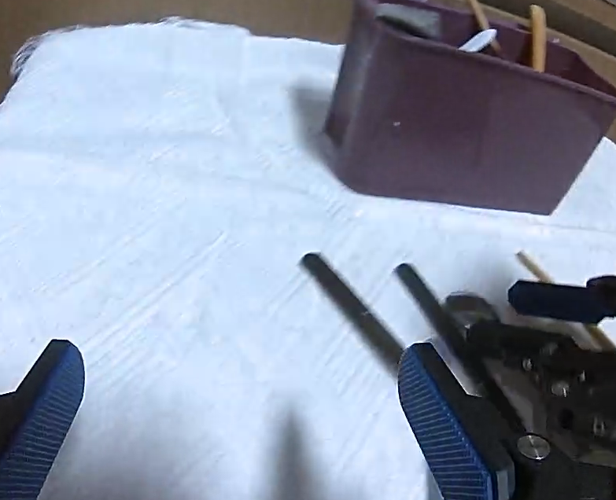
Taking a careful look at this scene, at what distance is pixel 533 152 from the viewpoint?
0.282m

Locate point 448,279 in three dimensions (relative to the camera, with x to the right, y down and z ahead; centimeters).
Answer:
(7.8, 1.7, 26.0)

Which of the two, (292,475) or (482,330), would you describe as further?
(482,330)

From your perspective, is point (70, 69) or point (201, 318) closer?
point (201, 318)

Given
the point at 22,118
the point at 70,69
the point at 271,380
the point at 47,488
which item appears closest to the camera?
the point at 47,488

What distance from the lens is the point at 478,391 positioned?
0.703 ft

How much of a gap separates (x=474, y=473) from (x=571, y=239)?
29.4 centimetres

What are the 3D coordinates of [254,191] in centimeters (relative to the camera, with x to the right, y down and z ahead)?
(-3.0, -3.3, 26.8)

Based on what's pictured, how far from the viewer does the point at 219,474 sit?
0.162 m

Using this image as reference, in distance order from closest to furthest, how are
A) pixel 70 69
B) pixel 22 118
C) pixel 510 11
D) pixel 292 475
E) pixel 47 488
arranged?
pixel 47 488
pixel 292 475
pixel 22 118
pixel 70 69
pixel 510 11

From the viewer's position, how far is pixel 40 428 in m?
0.082

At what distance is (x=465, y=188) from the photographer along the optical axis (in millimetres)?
297

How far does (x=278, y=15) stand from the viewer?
371 millimetres

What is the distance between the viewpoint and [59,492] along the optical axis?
0.455 feet

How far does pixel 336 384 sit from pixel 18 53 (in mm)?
380

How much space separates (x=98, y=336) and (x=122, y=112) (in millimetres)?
167

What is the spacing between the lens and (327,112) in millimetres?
347

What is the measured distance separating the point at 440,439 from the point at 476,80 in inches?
7.93

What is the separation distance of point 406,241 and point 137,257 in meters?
0.147

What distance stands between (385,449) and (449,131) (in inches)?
6.79

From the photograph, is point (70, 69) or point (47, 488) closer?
point (47, 488)

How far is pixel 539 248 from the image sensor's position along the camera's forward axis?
30.1cm

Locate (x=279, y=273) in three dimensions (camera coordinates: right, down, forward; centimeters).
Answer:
(-1.4, 1.2, 23.4)
